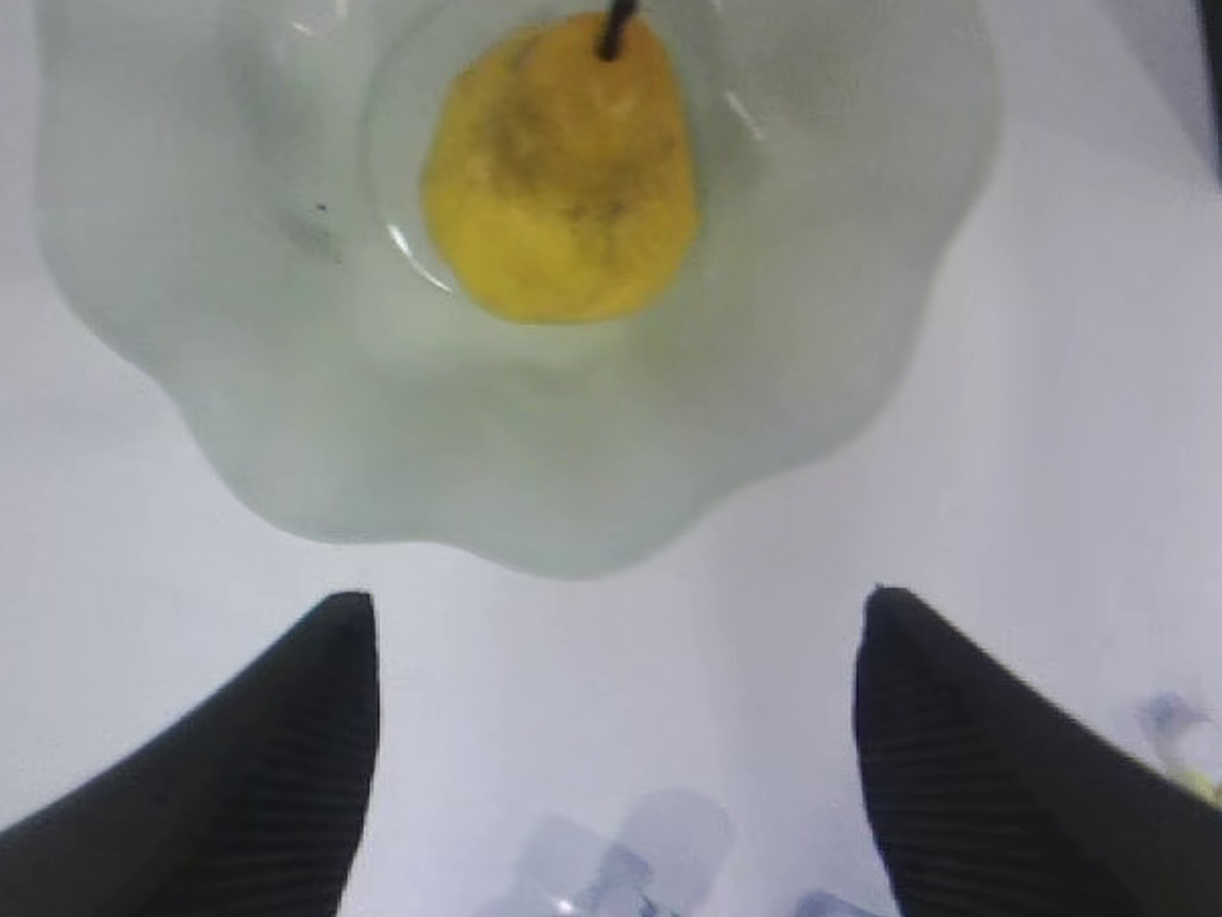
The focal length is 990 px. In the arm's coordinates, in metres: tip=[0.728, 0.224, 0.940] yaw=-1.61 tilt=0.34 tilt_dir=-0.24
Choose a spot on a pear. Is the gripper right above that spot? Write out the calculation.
Pear: at (556, 184)
Where the gripper would land: (572, 493)
Gap right in the picture ≈ -0.007 m
Gap up in the picture ≈ 0.074 m
Picture right, in the arm's axes = (cos(yaw), sin(yaw)) = (cos(-1.61), sin(-1.61)) = (-0.039, -0.999)
Picture up, in the arm's axes = (-sin(yaw), cos(yaw)) = (0.999, -0.039)
Move = gap right × picture right + gap up × picture up = -0.007 × (-0.039, -0.999) + 0.074 × (0.999, -0.039) = (0.074, 0.004) m
Goal = tip + move = (0.728, 0.224) + (0.074, 0.004) = (0.802, 0.228) m
Length of the move = √(0.074² + 0.004²) = 0.074 m
Lined up (within 0.02 m)? 0.074 ≥ 0.02, so no
